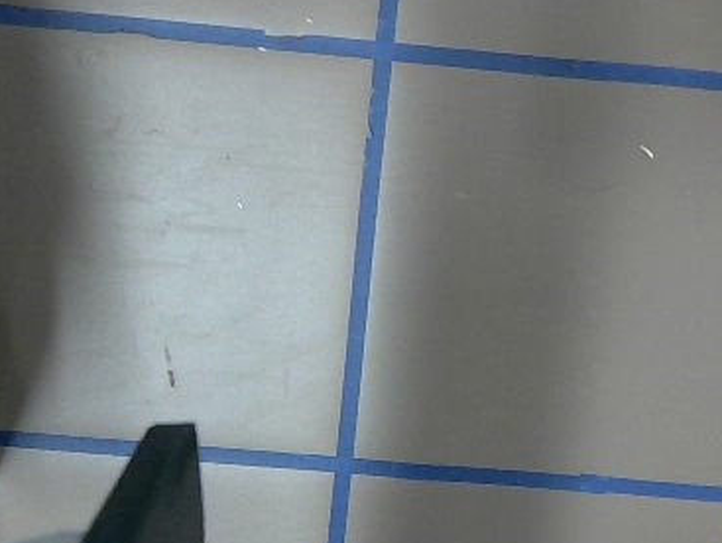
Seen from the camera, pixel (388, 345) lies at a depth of 51.8 cm.
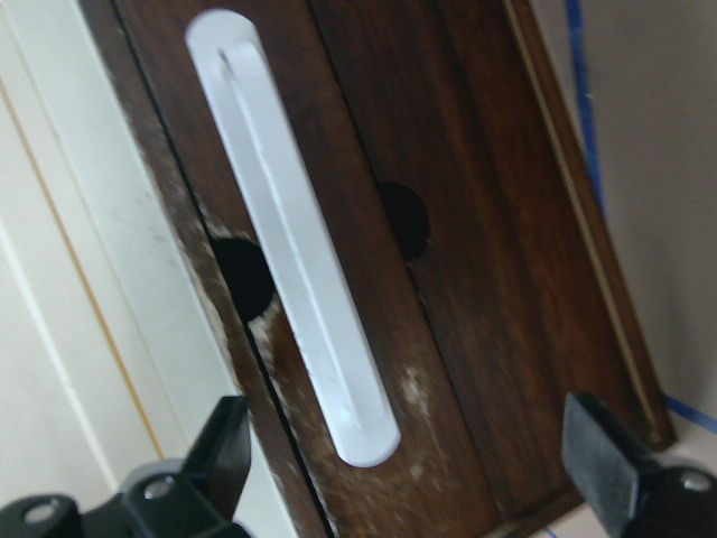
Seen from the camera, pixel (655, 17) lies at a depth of 21.1 cm.
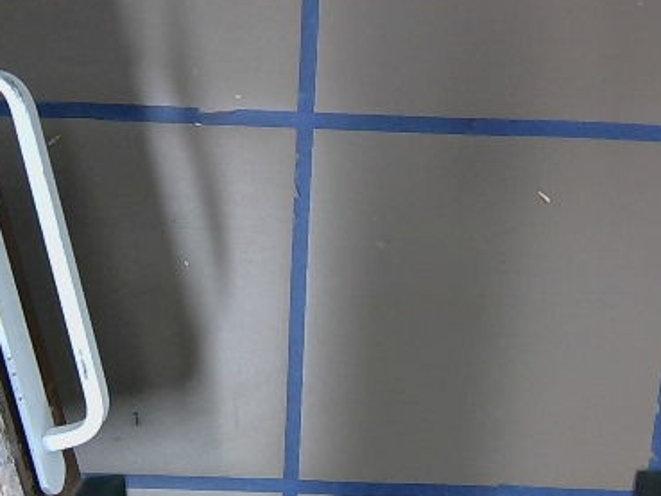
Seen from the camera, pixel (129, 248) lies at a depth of 51.0 cm.
